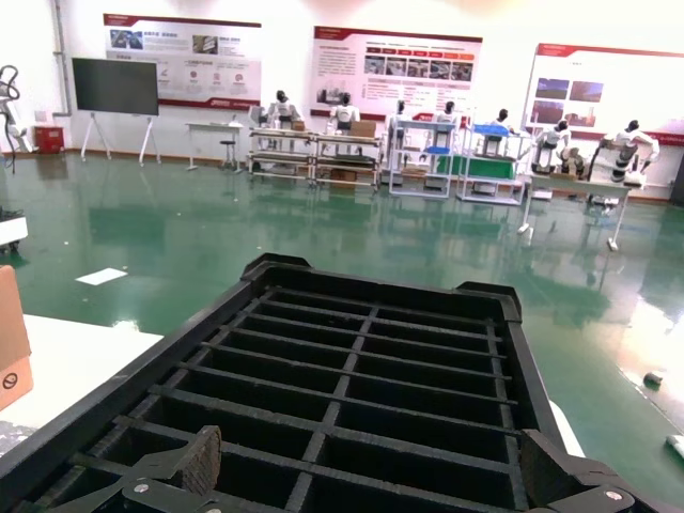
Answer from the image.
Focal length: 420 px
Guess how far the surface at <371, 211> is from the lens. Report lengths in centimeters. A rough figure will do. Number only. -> 501
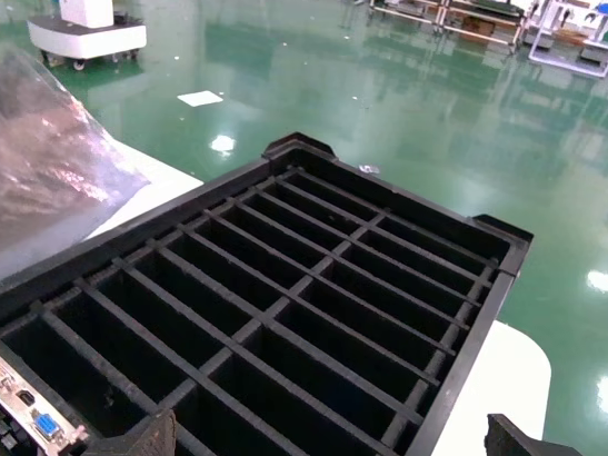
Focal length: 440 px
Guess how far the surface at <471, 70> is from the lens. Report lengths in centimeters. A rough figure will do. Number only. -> 472
